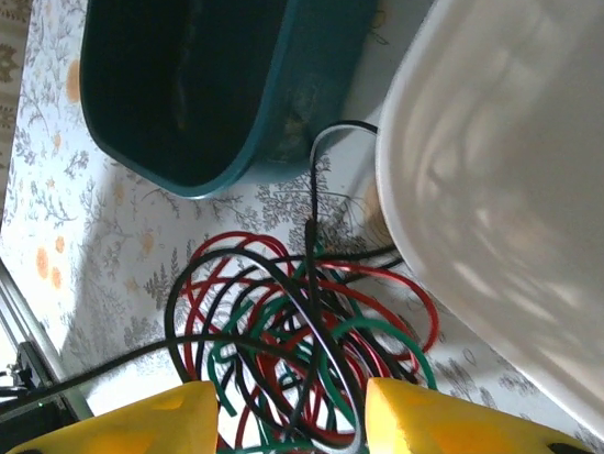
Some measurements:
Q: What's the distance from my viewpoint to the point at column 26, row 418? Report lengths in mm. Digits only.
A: 409
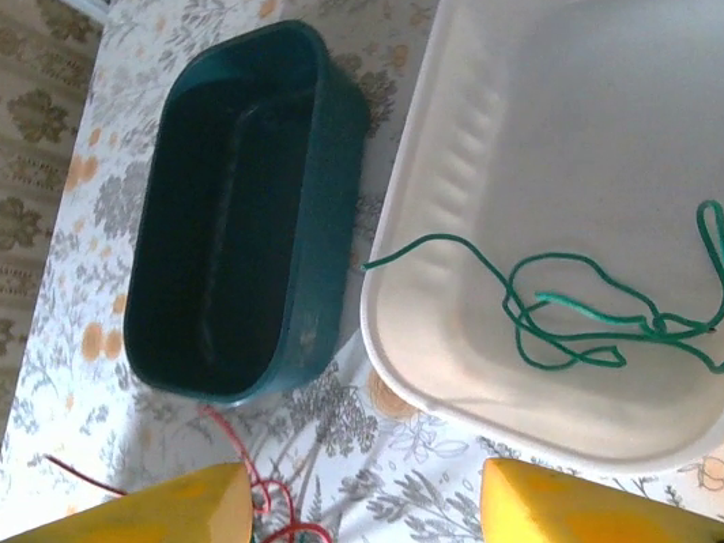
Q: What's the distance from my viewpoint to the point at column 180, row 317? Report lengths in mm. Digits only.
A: 405
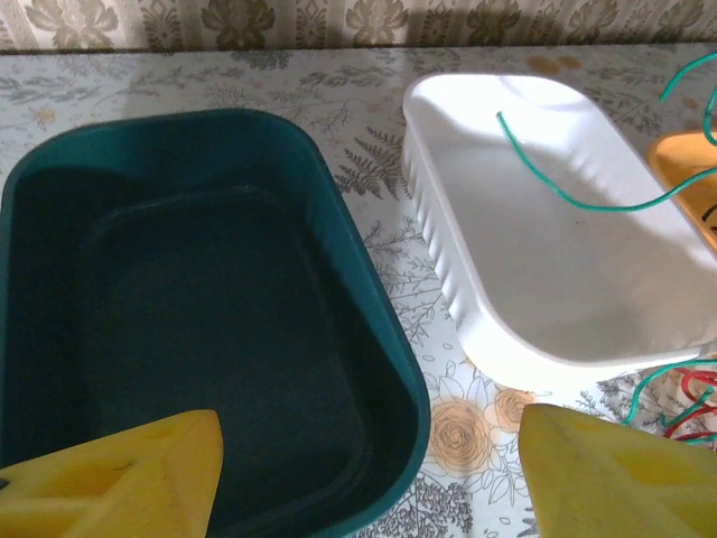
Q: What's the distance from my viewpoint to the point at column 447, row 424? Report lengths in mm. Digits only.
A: 247
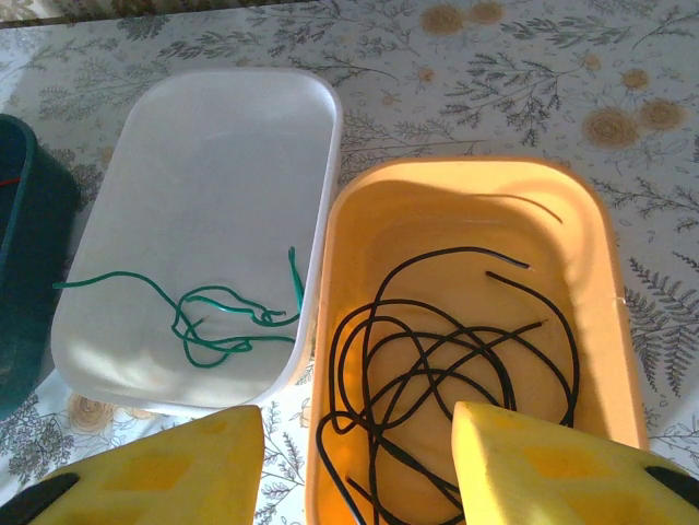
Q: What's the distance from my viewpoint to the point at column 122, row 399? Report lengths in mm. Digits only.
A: 240
